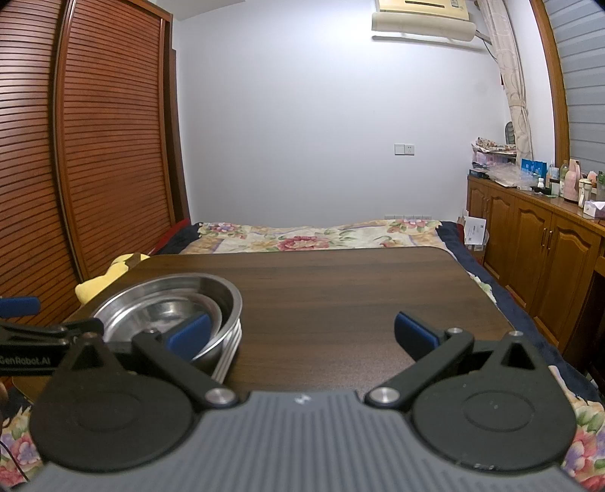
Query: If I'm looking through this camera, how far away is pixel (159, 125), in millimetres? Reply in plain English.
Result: Pixel (159, 125) sits 1256 mm from the camera.
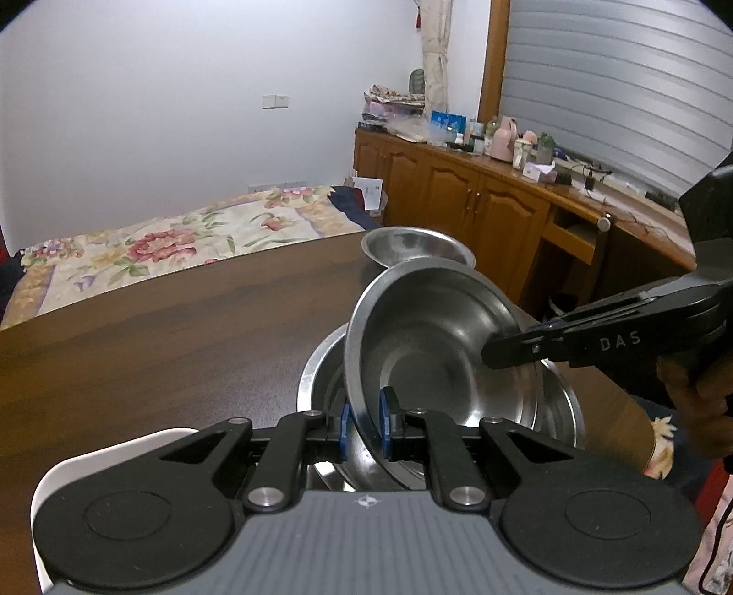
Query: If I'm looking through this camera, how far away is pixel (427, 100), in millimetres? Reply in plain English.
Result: Pixel (427, 100) sits 1845 mm from the camera.
